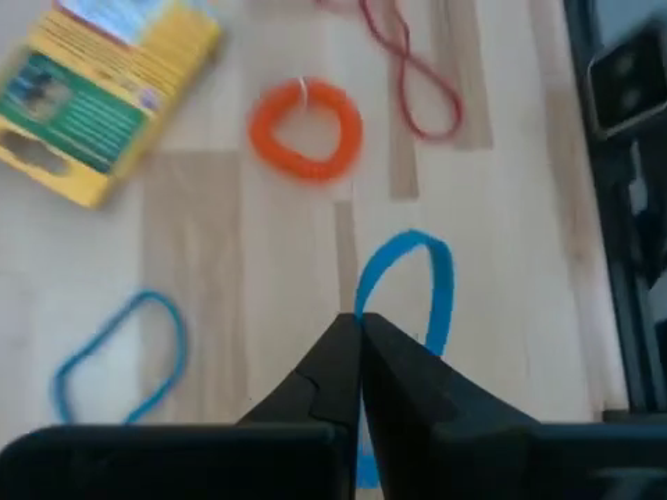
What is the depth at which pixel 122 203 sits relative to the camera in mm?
203

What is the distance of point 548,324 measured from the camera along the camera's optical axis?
226 millimetres

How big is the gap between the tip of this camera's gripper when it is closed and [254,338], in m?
0.104

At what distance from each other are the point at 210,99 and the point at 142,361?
0.419 feet

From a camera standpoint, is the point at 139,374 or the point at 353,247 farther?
the point at 353,247

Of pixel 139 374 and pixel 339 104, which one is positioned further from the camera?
pixel 339 104

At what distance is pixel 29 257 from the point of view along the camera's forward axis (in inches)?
7.58

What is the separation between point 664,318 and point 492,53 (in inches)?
6.61

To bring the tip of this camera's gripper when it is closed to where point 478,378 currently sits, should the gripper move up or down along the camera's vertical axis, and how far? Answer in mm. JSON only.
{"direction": "down", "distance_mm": 41}

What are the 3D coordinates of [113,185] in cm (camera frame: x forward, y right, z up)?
(19.8, -9.8, 2.9)

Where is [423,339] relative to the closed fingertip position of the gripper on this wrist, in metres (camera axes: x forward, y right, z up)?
(0.105, 0.035, -0.023)

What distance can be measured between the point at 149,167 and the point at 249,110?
5.6 centimetres

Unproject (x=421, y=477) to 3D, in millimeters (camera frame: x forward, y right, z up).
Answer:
(62, 12, -31)

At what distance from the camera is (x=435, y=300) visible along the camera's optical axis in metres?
0.219

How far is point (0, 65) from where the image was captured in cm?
20.6

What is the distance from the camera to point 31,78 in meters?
0.196

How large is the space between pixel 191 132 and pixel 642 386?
0.840 ft

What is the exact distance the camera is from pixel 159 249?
20.3 cm

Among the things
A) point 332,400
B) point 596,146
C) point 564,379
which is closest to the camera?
point 332,400

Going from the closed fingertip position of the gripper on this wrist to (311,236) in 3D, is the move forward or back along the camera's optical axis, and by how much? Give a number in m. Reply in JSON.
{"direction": "forward", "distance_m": 0.106}

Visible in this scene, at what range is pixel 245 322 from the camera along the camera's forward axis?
203 millimetres

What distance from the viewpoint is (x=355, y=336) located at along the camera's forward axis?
89 millimetres

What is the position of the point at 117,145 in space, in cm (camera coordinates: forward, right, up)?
(19.7, -9.6, 4.7)

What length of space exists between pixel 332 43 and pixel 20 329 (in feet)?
0.661

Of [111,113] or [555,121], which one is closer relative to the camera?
[111,113]

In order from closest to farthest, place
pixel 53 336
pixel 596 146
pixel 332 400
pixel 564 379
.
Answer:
pixel 332 400, pixel 53 336, pixel 564 379, pixel 596 146

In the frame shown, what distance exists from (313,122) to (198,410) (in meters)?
0.146
